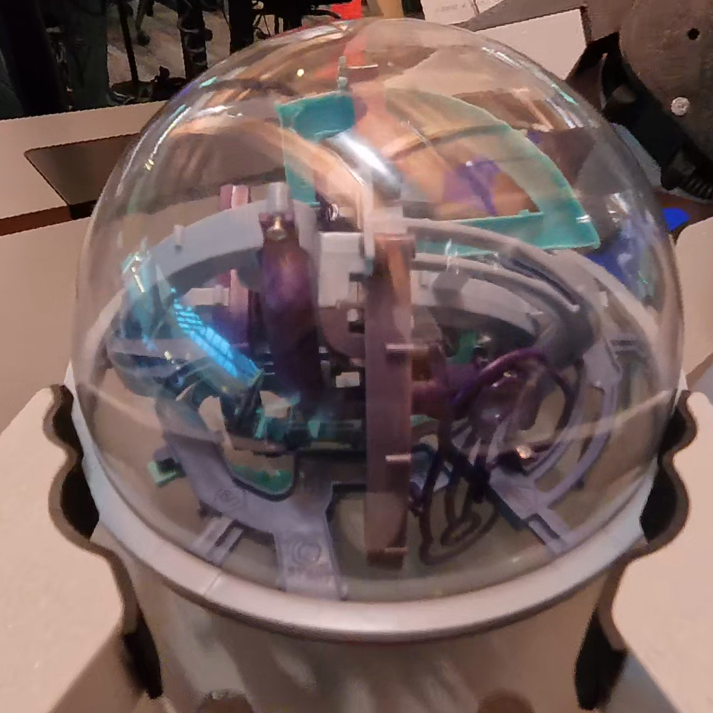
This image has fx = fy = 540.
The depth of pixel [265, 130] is 11.9 centimetres.
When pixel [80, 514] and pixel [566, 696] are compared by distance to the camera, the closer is pixel [80, 514].
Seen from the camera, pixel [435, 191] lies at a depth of 11.3 centimetres.
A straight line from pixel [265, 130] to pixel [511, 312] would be 6.3 centimetres long.
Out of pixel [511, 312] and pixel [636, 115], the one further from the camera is pixel [636, 115].
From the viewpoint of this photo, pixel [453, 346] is 10.5 centimetres away.
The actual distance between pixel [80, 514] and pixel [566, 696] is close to 15.8 centimetres.
